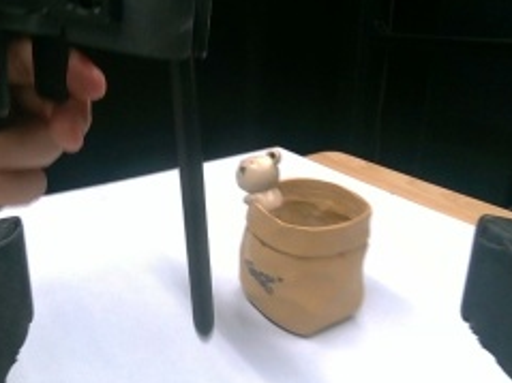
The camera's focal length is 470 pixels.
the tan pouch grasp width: 7.8 centimetres
